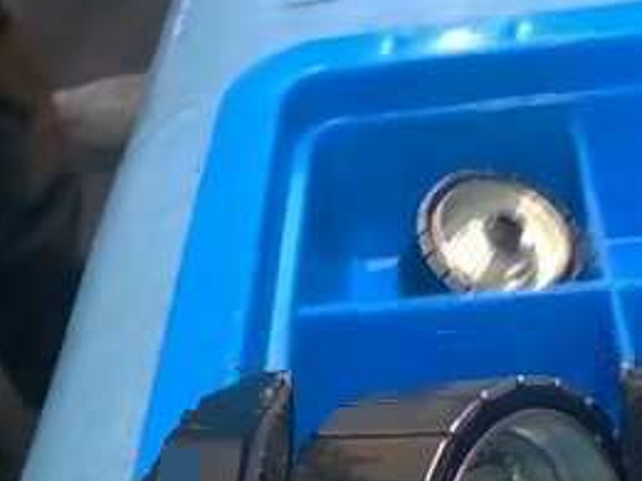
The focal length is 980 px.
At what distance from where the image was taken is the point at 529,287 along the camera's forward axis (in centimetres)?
17.8

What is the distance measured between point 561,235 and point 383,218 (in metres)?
0.042

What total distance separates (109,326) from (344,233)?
6.3cm

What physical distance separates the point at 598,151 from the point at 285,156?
0.065 metres

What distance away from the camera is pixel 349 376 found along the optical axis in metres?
0.174

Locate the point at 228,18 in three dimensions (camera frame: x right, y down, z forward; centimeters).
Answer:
(-3.2, -7.7, 34.2)

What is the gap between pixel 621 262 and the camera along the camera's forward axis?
0.211 m

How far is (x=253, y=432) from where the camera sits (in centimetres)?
8.3

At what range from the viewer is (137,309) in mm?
235

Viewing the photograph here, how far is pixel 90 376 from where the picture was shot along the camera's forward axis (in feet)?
0.729

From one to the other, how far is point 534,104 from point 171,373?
92 mm

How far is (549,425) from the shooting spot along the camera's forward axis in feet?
0.317

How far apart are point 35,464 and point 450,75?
119 mm

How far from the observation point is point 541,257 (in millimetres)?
182

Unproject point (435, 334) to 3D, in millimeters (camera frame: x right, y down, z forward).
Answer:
(20, 16, 170)

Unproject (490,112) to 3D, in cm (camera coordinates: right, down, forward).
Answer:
(3.4, -2.6, 19.7)

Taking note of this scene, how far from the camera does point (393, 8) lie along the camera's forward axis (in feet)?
1.082
